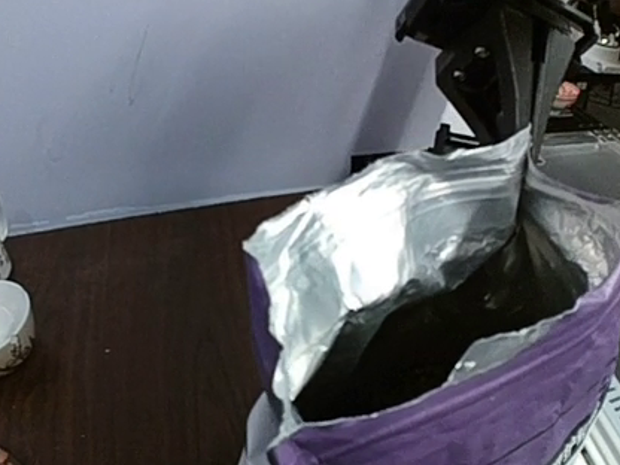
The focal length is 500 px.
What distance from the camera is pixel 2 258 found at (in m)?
0.57

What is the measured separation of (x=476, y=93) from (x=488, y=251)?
3.85 inches

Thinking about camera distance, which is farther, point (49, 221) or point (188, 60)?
point (49, 221)

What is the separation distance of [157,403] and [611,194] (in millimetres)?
734

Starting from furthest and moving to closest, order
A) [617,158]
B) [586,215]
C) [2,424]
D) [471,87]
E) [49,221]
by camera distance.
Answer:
[617,158] → [49,221] → [2,424] → [471,87] → [586,215]

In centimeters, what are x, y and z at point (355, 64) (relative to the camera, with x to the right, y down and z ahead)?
(6.8, -24.3, 70.1)

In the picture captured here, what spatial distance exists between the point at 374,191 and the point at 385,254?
22 mm

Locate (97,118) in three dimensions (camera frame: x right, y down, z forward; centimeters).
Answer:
(-30.1, -16.3, 65.9)

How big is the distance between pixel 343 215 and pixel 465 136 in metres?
0.42

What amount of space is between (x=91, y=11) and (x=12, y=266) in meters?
0.36

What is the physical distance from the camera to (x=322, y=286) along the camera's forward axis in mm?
158

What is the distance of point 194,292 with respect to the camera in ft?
1.88

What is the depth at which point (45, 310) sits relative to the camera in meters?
0.54

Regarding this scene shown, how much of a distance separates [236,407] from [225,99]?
0.43m

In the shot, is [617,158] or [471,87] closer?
[471,87]

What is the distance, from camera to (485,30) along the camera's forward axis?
221 millimetres

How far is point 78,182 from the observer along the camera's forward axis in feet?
2.32

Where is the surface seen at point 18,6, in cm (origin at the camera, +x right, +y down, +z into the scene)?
(-37.8, -29.9, 53.6)

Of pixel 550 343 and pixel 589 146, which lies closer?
pixel 550 343

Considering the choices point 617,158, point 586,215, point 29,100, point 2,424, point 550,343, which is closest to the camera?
point 550,343

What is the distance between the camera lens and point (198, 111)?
0.69 metres

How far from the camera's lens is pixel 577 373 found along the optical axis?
0.12 metres

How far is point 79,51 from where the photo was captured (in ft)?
1.96
